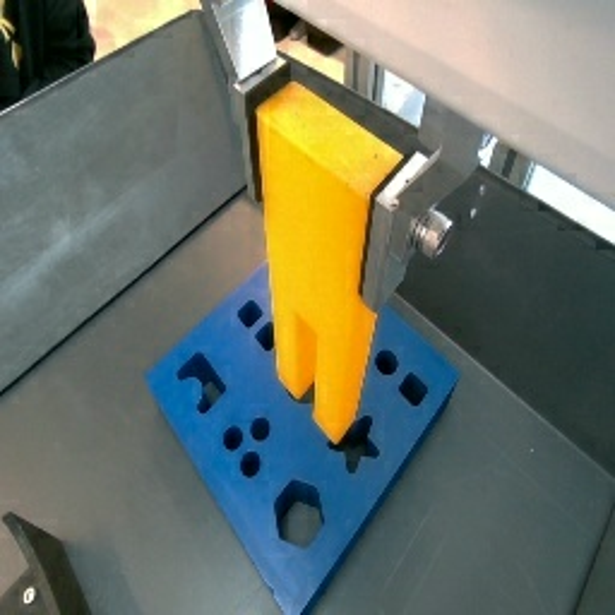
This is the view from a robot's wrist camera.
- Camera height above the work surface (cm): 37.5
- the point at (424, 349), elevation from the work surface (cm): 4.9
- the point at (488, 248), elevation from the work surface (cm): 9.4
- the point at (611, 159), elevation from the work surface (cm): 33.6
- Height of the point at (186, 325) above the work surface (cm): 0.0
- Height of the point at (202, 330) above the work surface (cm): 5.0
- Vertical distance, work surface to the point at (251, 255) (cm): 0.0
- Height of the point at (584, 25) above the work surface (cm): 34.8
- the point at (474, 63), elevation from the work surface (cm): 34.0
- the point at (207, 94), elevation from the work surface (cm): 7.8
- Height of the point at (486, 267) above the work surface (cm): 7.9
